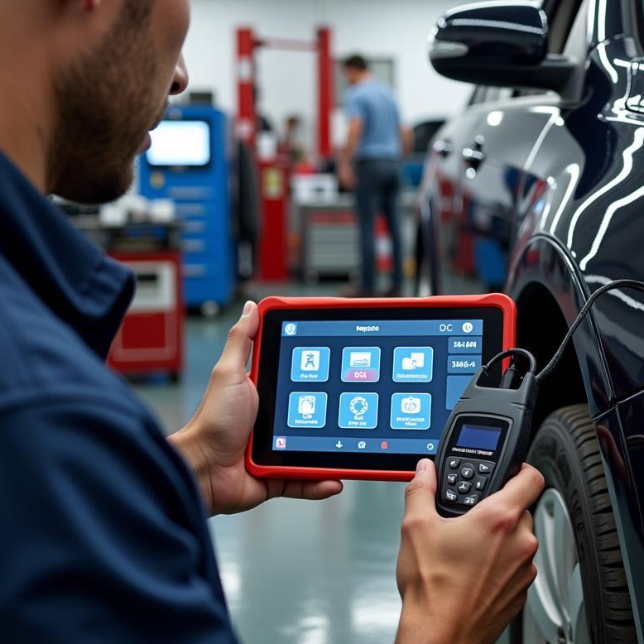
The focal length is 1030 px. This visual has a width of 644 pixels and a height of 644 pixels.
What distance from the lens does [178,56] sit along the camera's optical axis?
0.76 meters

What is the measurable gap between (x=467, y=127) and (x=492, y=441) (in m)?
1.67

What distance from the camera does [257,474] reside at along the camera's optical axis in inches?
47.2

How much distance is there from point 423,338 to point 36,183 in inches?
24.7

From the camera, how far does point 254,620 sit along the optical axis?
2209mm

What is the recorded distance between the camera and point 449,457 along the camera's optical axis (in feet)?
2.95

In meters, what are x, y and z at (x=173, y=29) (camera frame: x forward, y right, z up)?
(0.70, -0.10, 0.20)

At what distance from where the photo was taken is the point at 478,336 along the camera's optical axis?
1156 millimetres

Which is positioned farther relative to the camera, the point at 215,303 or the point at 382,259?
the point at 382,259

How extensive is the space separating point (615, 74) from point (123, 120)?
980 mm

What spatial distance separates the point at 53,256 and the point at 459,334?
0.65 meters

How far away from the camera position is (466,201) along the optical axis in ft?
7.23

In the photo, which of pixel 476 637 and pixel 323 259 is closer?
pixel 476 637

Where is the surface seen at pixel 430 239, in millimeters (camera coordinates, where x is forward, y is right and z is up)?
(2808, 299, 226)

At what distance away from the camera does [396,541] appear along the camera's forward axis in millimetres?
2712

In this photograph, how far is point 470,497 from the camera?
0.85 metres

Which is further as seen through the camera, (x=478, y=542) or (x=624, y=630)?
(x=624, y=630)

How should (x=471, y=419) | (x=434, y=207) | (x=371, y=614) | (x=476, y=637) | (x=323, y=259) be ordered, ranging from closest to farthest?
1. (x=476, y=637)
2. (x=471, y=419)
3. (x=371, y=614)
4. (x=434, y=207)
5. (x=323, y=259)

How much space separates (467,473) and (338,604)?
1498mm

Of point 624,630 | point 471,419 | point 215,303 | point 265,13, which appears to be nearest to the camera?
point 471,419

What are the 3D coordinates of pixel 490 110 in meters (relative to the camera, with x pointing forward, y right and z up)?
(2.26, 0.37, 0.47)

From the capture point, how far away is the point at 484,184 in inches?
79.2

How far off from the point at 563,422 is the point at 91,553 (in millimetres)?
948
